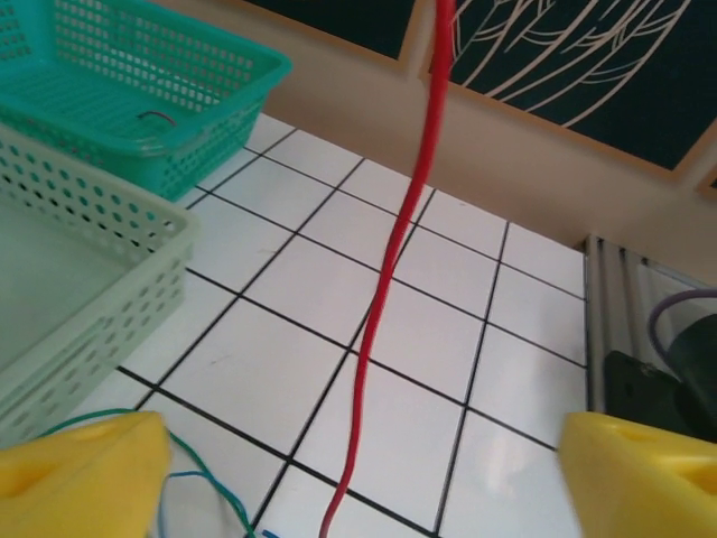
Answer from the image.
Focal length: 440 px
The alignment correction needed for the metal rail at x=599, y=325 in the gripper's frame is 24.5 cm to the right and 17.7 cm down.
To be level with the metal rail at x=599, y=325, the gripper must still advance 31.0 cm.
